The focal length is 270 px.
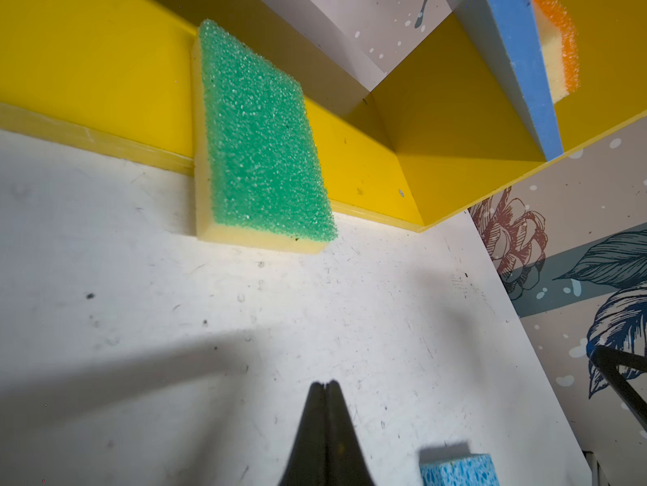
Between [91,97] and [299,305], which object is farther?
[299,305]

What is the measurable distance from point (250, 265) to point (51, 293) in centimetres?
7.4

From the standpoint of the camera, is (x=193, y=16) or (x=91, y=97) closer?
(x=91, y=97)

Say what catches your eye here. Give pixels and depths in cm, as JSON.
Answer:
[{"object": "yellow wooden shelf", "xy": [440, 126], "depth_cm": 30.7}, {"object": "bright green foam sponge", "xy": [264, 139], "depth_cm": 13.9}]

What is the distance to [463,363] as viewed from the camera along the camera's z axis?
0.269 m

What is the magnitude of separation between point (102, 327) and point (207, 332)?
3.5cm

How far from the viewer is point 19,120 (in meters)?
0.090

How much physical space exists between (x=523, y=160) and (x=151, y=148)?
0.295m

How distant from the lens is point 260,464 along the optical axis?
10.8 cm

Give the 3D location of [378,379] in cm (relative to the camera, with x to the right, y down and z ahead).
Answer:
(3.4, 8.0, 17.4)

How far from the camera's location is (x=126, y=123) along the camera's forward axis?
11.1 centimetres

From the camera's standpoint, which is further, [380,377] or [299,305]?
[380,377]

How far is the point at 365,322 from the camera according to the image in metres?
0.187

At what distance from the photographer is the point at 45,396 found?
0.077 meters

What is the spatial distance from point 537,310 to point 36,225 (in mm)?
695

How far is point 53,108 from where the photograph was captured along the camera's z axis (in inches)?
3.73

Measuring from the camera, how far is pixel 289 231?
0.128m

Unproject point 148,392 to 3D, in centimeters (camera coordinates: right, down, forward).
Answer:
(-5.9, 4.7, 9.3)
